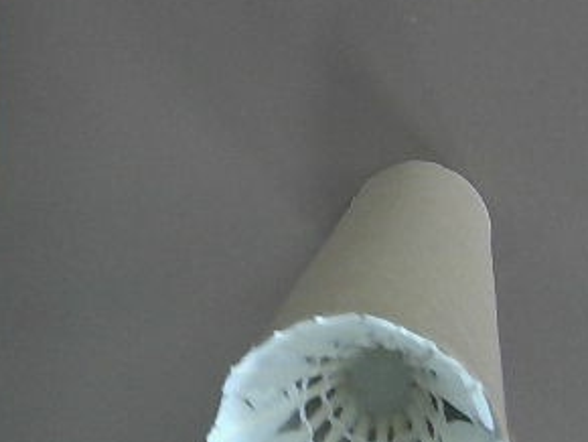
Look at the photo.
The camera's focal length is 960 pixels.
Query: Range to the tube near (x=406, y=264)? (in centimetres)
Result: 28.8 centimetres
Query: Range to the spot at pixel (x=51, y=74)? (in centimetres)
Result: 45.7 centimetres
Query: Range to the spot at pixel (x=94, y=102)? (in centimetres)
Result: 45.6 centimetres
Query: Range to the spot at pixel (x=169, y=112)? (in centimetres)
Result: 45.0 centimetres
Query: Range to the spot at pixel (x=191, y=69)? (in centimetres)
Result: 44.4 centimetres
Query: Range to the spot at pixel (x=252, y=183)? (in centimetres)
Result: 45.0 centimetres
